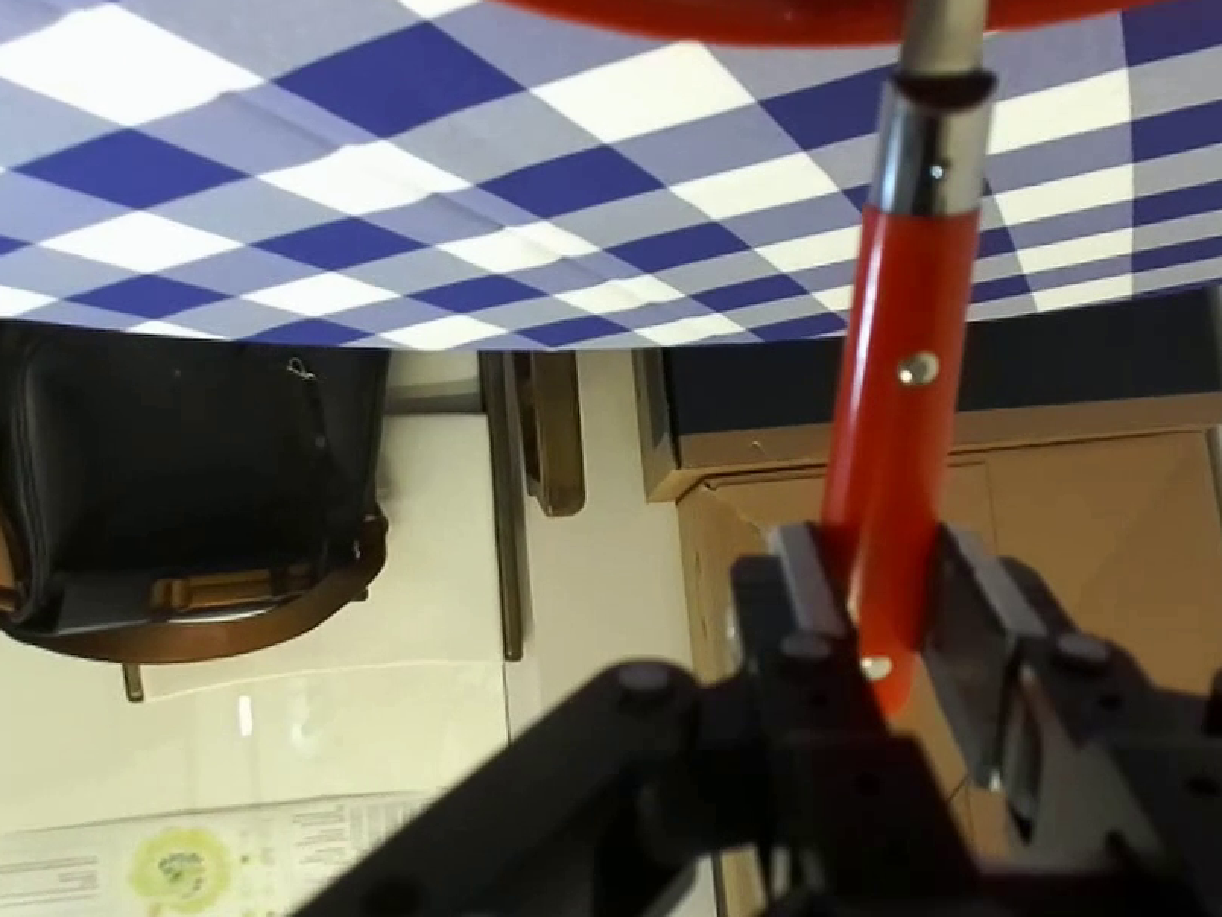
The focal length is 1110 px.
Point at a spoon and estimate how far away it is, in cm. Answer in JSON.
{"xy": [905, 324], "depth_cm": 13.7}
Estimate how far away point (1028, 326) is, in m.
1.080
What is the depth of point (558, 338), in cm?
53.9
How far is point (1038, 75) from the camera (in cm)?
29.3
